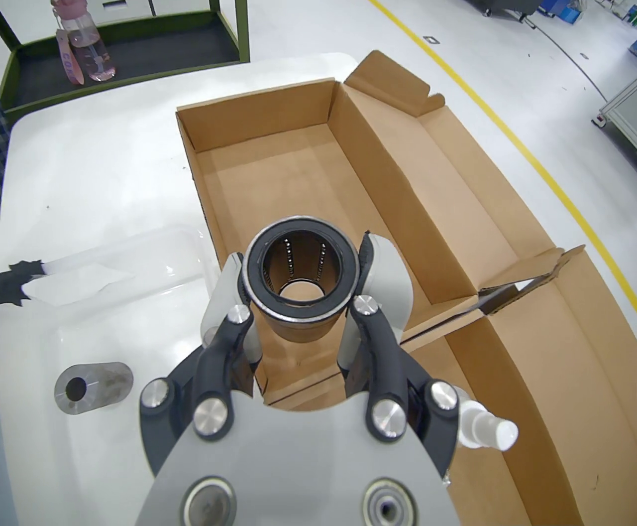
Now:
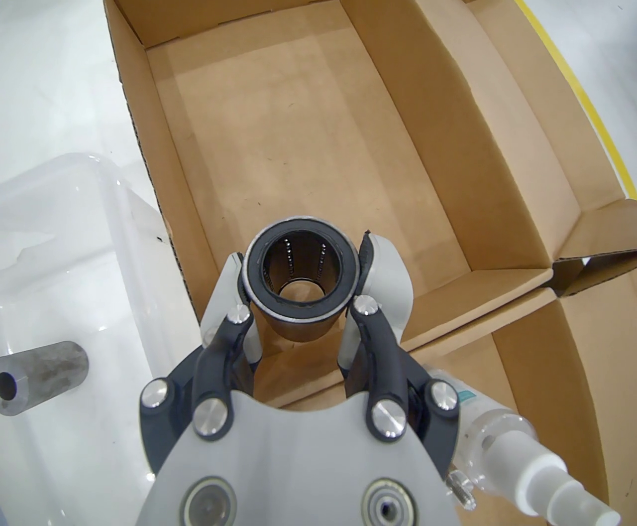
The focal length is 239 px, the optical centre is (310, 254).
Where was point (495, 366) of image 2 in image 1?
[459, 381]
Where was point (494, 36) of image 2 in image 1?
[438, 139]
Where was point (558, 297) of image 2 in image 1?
[485, 314]
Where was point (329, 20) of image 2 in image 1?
[321, 136]
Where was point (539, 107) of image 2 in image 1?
[475, 186]
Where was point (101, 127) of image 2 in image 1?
[161, 203]
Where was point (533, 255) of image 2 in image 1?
[464, 288]
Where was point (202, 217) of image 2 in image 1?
hidden
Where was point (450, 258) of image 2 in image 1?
[413, 295]
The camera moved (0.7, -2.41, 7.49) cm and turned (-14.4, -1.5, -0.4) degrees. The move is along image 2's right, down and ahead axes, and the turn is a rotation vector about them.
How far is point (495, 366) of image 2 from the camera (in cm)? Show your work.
In image 1: (459, 381)
Lens distortion: too large to triangulate
Estimated depth: about 19.6 cm
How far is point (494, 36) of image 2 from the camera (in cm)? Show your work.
In image 1: (438, 139)
Lens distortion: too large to triangulate
Estimated depth: about 26.5 cm
